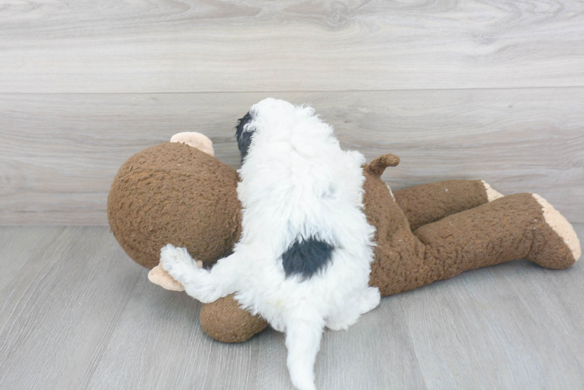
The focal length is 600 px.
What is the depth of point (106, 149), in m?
0.839
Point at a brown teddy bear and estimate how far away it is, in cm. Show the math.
Pixel: (400, 225)
Endpoints: (107, 211), (579, 243)
Apparent size = √((579 - 107)² + (243 - 211)²) = 473 px
Real size ≈ 56.0 cm
Distance from the camera = focal length · real size / apparent size = 600 · 56.0 / 473 = 71.0 cm
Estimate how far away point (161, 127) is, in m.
0.816
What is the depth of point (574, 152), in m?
0.821
